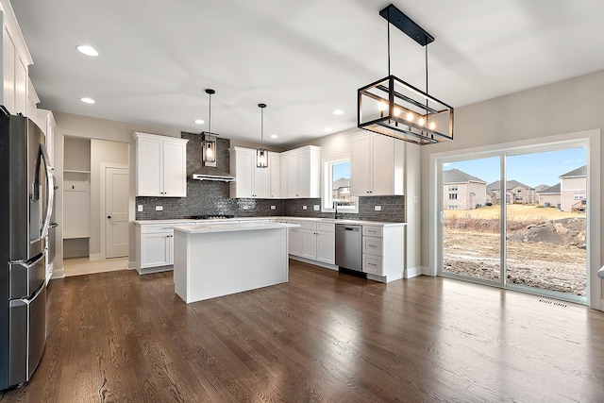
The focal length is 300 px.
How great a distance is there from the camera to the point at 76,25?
2.50m

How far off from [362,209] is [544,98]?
3.09 meters

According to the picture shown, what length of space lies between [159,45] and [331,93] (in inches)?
84.2

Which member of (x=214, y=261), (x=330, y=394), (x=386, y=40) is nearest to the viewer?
(x=330, y=394)

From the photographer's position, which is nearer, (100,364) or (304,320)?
(100,364)

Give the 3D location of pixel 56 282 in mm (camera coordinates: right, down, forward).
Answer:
(-3777, 1247, 4547)

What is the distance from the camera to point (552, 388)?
193 centimetres

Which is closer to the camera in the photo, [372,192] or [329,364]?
[329,364]

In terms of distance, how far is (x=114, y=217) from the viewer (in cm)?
666

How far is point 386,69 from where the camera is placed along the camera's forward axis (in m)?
3.28

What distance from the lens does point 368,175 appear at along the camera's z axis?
5176 millimetres

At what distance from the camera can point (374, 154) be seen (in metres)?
5.05

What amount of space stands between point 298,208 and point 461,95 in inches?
166

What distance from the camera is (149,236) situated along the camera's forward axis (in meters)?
5.12

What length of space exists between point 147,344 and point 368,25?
3304 millimetres

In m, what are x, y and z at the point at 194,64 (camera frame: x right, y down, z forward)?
(-1.15, -1.47, 3.19)

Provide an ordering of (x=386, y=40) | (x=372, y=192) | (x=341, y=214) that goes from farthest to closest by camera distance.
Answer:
(x=341, y=214) → (x=372, y=192) → (x=386, y=40)

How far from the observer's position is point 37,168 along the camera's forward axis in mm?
2152

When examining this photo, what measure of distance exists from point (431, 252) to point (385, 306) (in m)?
1.91

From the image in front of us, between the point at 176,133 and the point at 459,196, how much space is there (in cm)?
539

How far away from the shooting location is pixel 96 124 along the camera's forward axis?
5184mm

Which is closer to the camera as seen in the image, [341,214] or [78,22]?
[78,22]

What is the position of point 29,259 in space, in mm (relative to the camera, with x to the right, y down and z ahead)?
(-1876, 397, 2039)
